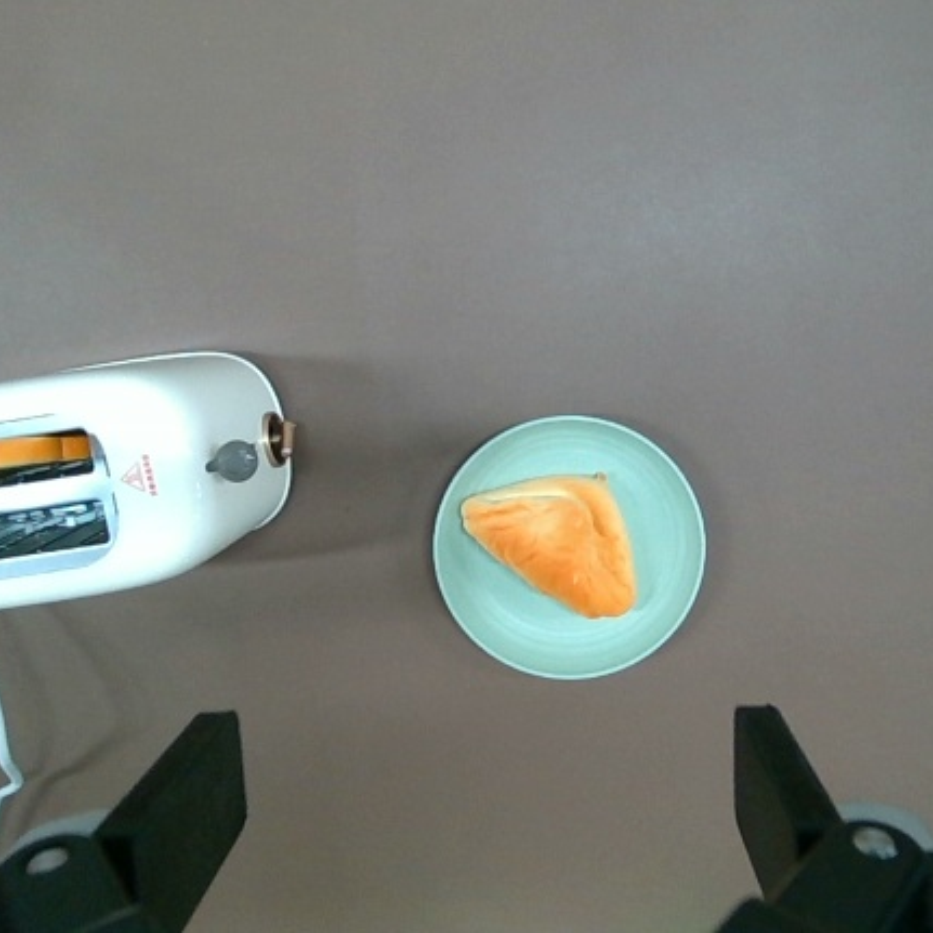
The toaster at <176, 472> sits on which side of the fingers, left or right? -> For the toaster at <176, 472>, it's left.
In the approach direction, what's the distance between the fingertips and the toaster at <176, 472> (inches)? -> 12 in in the pointing direction.
